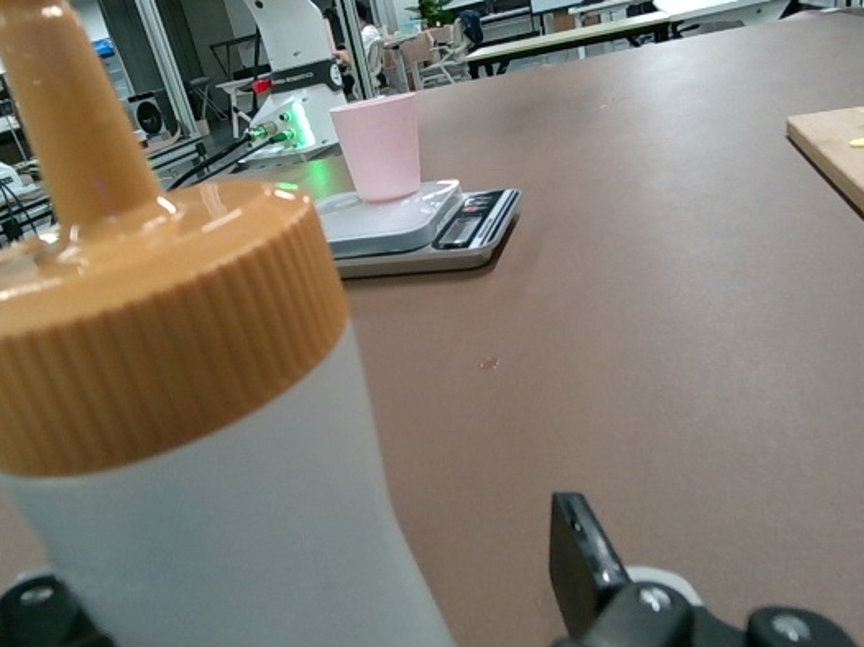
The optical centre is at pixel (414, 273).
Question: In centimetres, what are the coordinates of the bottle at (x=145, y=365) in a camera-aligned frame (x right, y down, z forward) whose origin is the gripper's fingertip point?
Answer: -1.7, -5.0, -9.8

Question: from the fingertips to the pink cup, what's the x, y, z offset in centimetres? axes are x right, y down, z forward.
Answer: -1.8, -18.3, 37.1

